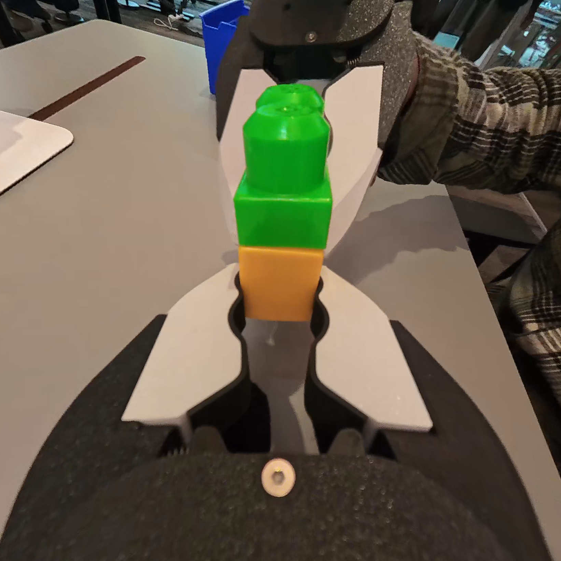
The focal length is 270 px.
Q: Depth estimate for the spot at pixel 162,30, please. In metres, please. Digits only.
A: 2.947
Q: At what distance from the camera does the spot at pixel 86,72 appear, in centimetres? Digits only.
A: 46.7
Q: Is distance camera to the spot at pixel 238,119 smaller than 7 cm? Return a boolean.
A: False
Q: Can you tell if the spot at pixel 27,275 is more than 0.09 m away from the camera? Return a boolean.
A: True
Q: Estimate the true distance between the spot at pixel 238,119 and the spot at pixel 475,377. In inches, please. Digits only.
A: 11.0
